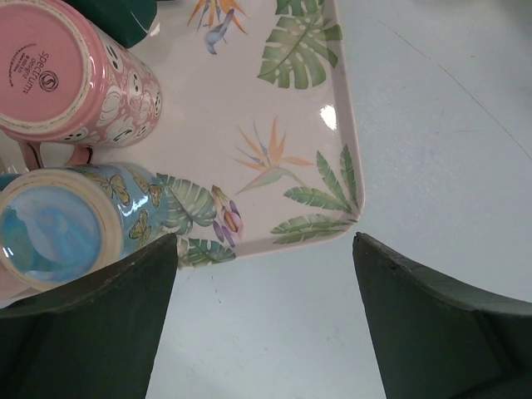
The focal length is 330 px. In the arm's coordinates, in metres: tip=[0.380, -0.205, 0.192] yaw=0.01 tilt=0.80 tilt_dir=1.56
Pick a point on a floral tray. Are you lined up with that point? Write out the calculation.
Floral tray: pixel (252, 145)
Going straight down, the gripper lands at: (264, 205)
Error right in the image ~ -0.011 m
Error up in the image ~ 0.058 m
Image right, in the arm's axes = (cos(yaw), sin(yaw)) = (cos(0.01), sin(0.01)) = (1.000, 0.010)
Image up, in the arm's axes = (-sin(yaw), cos(yaw)) = (-0.010, 1.000)
Move = error right * image right + error up * image up = -0.011 * (1.000, 0.010) + 0.058 * (-0.010, 1.000) = (-0.012, 0.058) m
New position = tip + move = (0.380, -0.205) + (-0.012, 0.058) = (0.368, -0.147) m
Length of the move = sqrt((-0.012)**2 + 0.058**2) = 0.059 m
Lined up (within 0.02 m)? 0.059 >= 0.02, so no
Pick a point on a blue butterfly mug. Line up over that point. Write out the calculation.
Blue butterfly mug: pixel (72, 220)
Going straight down, the gripper lands at: (264, 205)
Error right in the image ~ -0.121 m
Error up in the image ~ 0.002 m
Image right, in the arm's axes = (cos(yaw), sin(yaw)) = (cos(0.01), sin(0.01)) = (1.000, 0.010)
Image up, in the arm's axes = (-sin(yaw), cos(yaw)) = (-0.010, 1.000)
Move = error right * image right + error up * image up = -0.121 * (1.000, 0.010) + 0.002 * (-0.010, 1.000) = (-0.121, 0.001) m
New position = tip + move = (0.380, -0.205) + (-0.121, 0.001) = (0.259, -0.204) m
Length of the move = sqrt((-0.121)**2 + 0.001**2) = 0.121 m
Lined up to begin with (within 0.02 m)? 0.121 >= 0.02, so no
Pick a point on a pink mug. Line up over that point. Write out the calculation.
Pink mug: pixel (75, 89)
Going straight down, the gripper lands at: (264, 205)
Error right in the image ~ -0.111 m
Error up in the image ~ 0.081 m
Image right, in the arm's axes = (cos(yaw), sin(yaw)) = (cos(0.01), sin(0.01)) = (1.000, 0.010)
Image up, in the arm's axes = (-sin(yaw), cos(yaw)) = (-0.010, 1.000)
Move = error right * image right + error up * image up = -0.111 * (1.000, 0.010) + 0.081 * (-0.010, 1.000) = (-0.112, 0.080) m
New position = tip + move = (0.380, -0.205) + (-0.112, 0.080) = (0.268, -0.125) m
Length of the move = sqrt((-0.112)**2 + 0.080**2) = 0.138 m
Lined up to begin with (within 0.02 m)? 0.138 >= 0.02, so no
